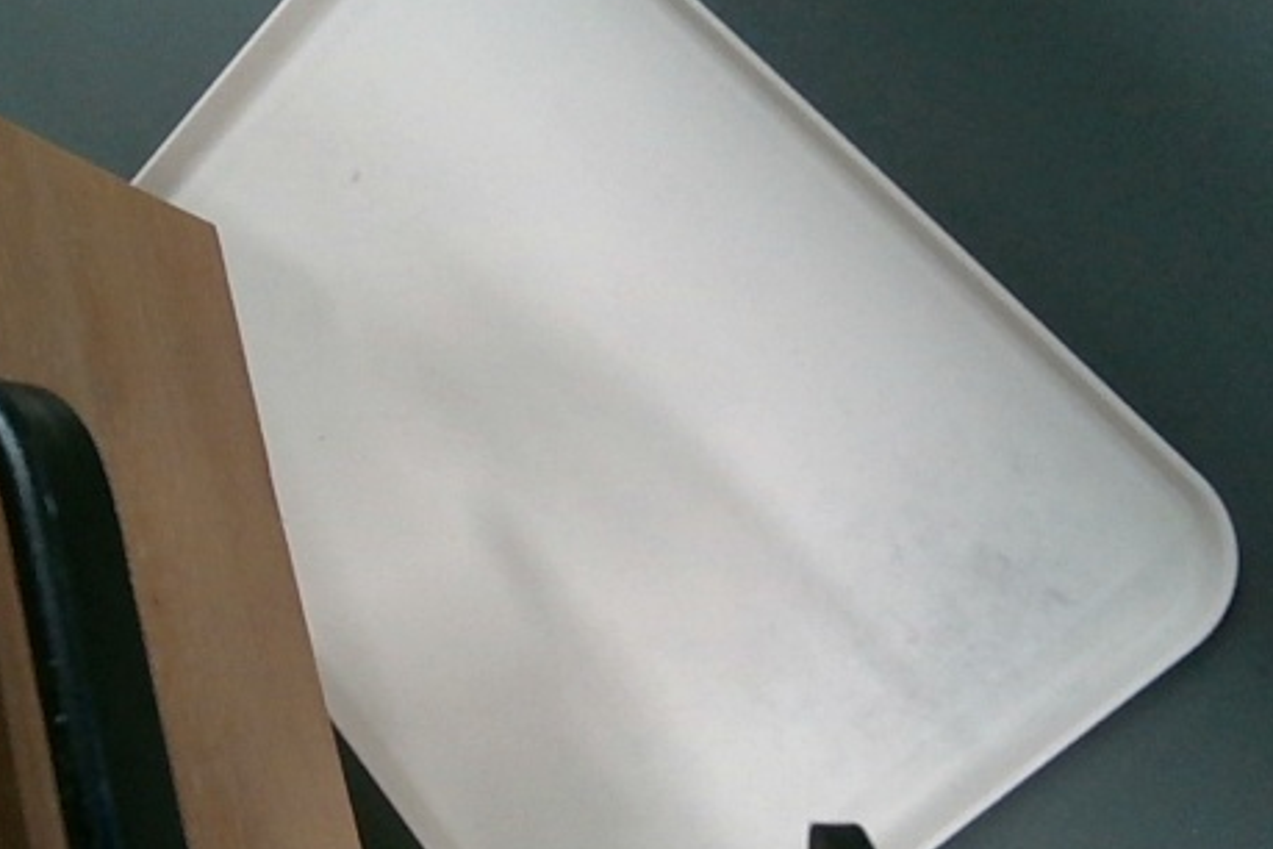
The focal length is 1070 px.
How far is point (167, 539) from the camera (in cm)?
20.0
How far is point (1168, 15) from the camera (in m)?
0.32
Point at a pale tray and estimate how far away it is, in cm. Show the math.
Location: (716, 531)
Edges: (215, 86), (956, 827)
Apparent size = sqrt((956 - 215)^2 + (827 - 86)^2) = 1048 px
True size ≈ 38.5 cm
Depth = focal length * true size / apparent size = 1070 * 38.5 / 1048 = 39.3 cm
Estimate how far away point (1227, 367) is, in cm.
31.1
